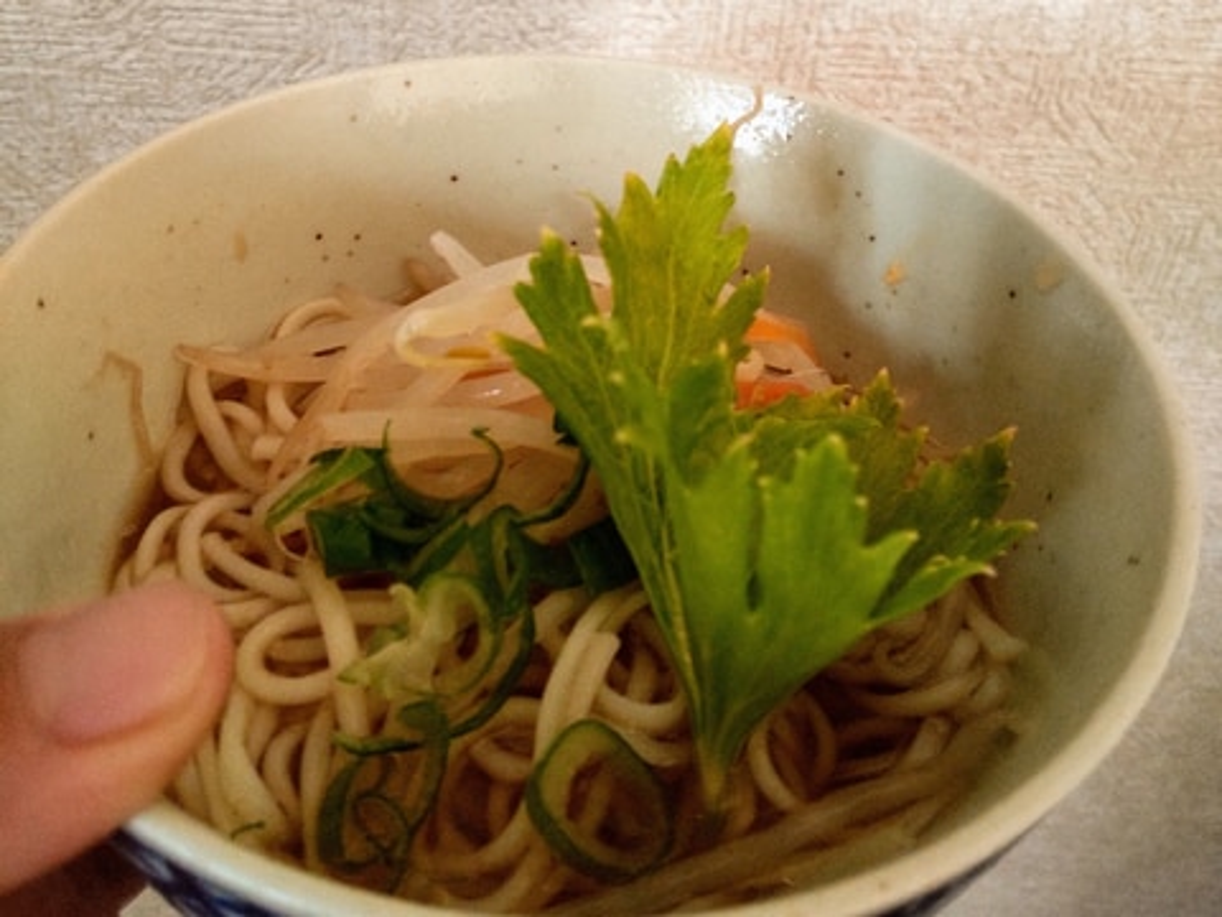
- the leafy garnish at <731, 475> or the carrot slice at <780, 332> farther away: The carrot slice
